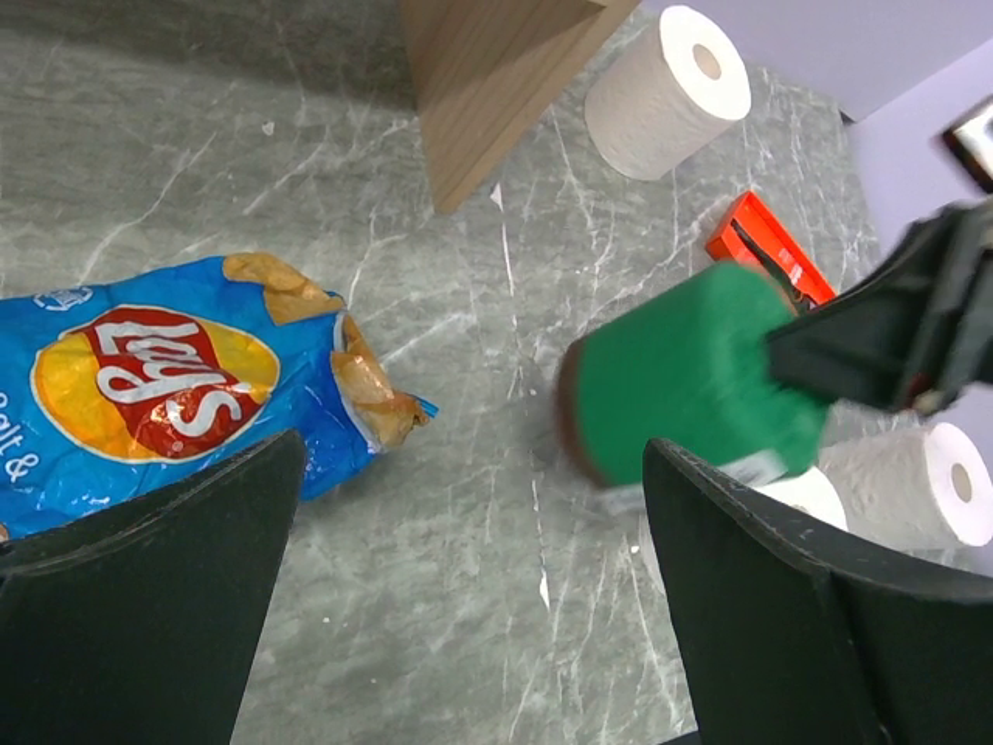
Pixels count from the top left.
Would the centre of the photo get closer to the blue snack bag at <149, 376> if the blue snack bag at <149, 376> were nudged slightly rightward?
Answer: yes
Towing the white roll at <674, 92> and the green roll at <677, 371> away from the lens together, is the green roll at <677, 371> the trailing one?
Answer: yes
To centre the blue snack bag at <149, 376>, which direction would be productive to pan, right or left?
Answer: left
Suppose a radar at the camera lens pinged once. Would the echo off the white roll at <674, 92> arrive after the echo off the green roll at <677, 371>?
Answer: yes
